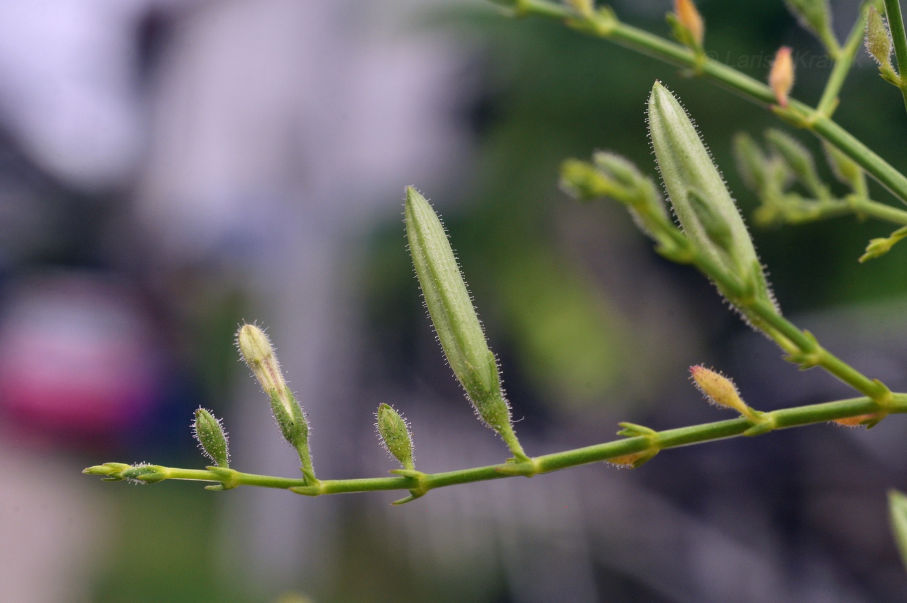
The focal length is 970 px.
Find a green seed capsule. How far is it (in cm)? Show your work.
Pixel: (455, 317)
Opposite edges: (406, 188), (517, 455)
Size in the image = √((517 - 406)² + (455 - 188)²) = 289 px
True size ≈ 2.0 cm
Depth = focal length × true size / size in the image = 970 × 2.0 / 289 = 6.7 cm
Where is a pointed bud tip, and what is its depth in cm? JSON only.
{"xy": [782, 74], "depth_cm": 6.7}
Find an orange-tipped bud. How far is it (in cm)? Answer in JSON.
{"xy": [719, 390], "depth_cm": 6.3}
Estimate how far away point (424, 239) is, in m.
0.07
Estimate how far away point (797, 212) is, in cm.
9.4
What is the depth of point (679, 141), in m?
0.06
